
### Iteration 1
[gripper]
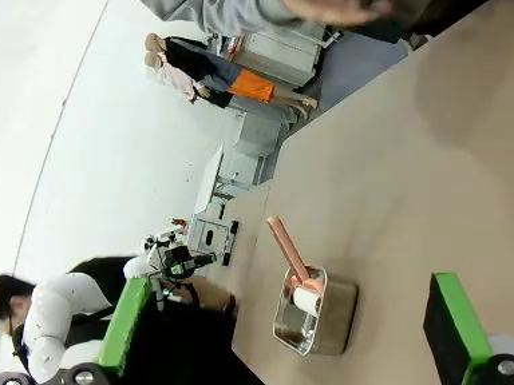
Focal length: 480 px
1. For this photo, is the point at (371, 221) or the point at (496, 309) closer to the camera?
The point at (496, 309), by the look of it.

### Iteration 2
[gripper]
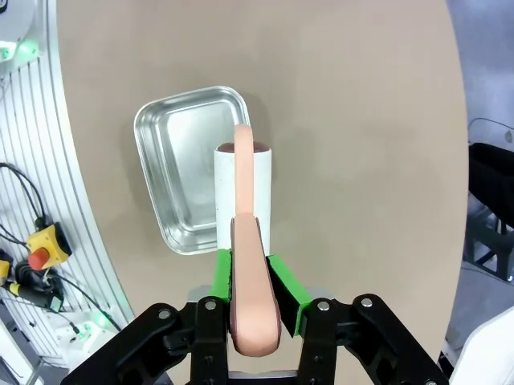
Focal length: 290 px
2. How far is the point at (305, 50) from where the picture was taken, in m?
0.34 m or so.
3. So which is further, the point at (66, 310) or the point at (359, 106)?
The point at (66, 310) sits farther back.
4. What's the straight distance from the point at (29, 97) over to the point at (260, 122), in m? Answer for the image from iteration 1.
It comes to 2.48 m.
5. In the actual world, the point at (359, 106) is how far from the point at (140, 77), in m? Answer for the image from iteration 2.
Close to 0.29 m.
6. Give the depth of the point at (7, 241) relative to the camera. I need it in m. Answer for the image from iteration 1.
The camera is 4.45 m from the point at (7, 241).
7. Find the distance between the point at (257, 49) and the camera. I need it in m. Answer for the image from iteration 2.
0.34 m, roughly.
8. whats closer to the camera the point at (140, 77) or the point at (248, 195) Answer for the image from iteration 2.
That would be the point at (248, 195).
